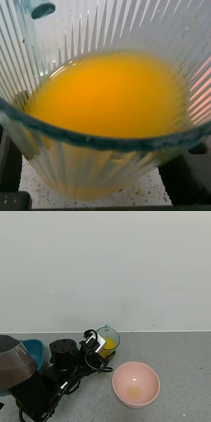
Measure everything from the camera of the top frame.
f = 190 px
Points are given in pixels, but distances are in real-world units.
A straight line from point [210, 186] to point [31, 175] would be 22 cm long.
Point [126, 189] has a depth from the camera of 20 cm.
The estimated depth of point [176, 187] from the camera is 8 cm.
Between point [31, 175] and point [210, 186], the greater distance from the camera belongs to point [31, 175].
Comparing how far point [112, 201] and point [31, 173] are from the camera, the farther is point [31, 173].
